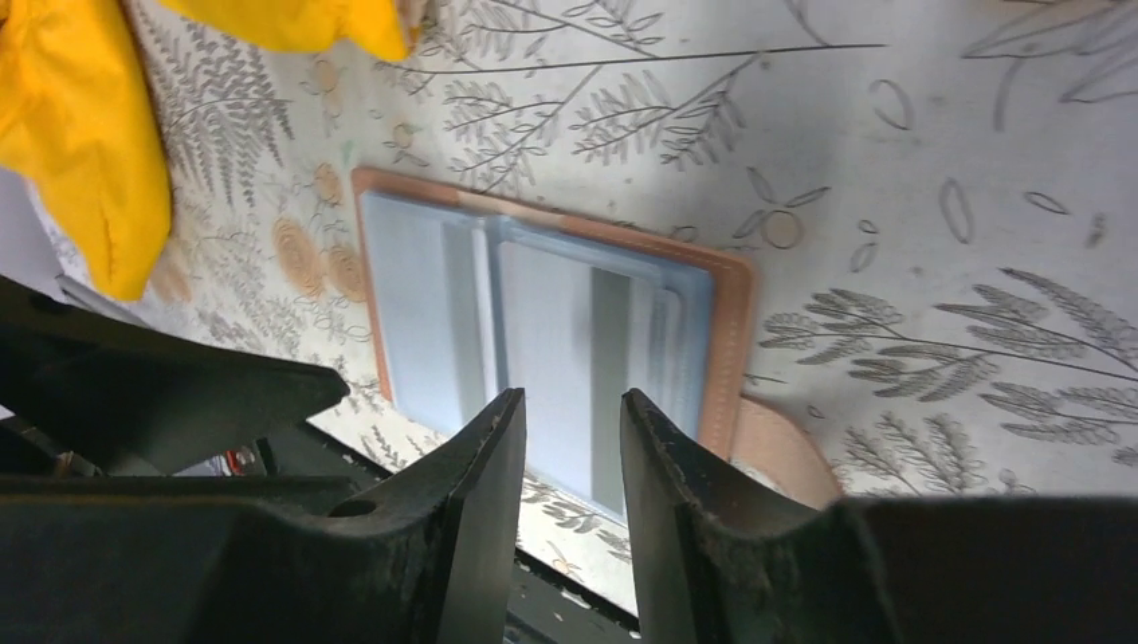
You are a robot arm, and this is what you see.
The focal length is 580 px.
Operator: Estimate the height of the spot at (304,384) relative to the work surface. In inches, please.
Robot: 2.3 in
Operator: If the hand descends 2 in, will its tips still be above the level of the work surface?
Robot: no
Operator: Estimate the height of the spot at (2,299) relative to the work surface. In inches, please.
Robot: 4.4 in
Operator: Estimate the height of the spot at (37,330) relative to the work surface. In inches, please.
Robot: 4.3 in
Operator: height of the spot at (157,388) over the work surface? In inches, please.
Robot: 3.6 in
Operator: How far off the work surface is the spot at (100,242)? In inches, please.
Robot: 1.2 in
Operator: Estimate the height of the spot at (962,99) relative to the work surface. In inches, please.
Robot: 0.0 in
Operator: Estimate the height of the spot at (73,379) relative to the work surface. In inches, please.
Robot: 4.2 in
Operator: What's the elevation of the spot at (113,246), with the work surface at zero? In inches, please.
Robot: 1.1 in
